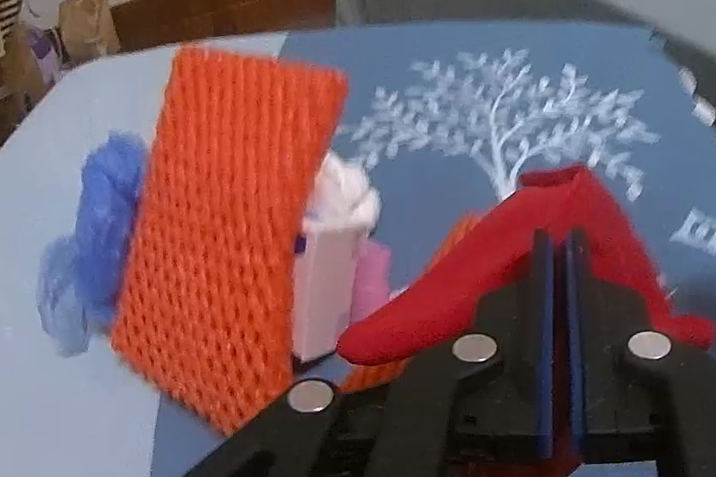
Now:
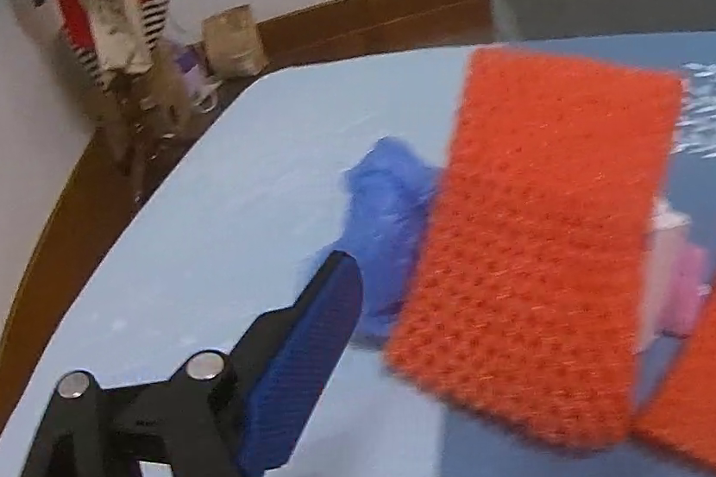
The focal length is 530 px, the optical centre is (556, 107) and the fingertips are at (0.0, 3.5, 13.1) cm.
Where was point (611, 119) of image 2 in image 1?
[271, 117]
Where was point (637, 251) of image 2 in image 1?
[284, 250]
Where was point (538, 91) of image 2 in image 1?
[219, 89]
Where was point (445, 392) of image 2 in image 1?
[155, 381]
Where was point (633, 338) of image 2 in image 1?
[281, 341]
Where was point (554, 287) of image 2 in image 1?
[216, 284]
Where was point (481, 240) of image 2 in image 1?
[168, 235]
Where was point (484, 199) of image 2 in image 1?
[171, 195]
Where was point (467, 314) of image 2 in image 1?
[160, 307]
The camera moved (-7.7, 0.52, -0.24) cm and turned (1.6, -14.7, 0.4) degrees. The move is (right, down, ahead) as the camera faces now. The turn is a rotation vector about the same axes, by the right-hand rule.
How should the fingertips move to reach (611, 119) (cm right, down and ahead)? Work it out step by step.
In image 1: (271, 117)
Lens distortion: too large to triangulate
Depth by eye ≈ 19.6 cm
Right of the camera = (x - centre x) × depth / focal length = (611 - 556) × 19.6 / 530 = 2.0 cm
Down from the camera = (y - centre y) × depth / focal length = (119 - 107) × 19.6 / 530 = 0.4 cm
From the fingertips = (right, down, depth) - fingertips = (2.0, 0.4, 19.6) - (0.0, 3.5, 13.1) = (2.0, -3.1, 6.5) cm
If I closed now, would that point be between the fingertips? no
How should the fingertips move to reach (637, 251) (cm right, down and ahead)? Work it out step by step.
In image 1: (284, 250)
Lens distortion: too large to triangulate
Depth by eye ≈ 17.5 cm
Right of the camera ≈ 2.8 cm
Down from the camera ≈ 4.9 cm
From the fingertips = (right, down, depth) - fingertips = (2.8, 4.9, 17.5) - (0.0, 3.5, 13.1) = (2.8, 1.4, 4.4) cm
If I closed now, would that point be between the fingertips? no
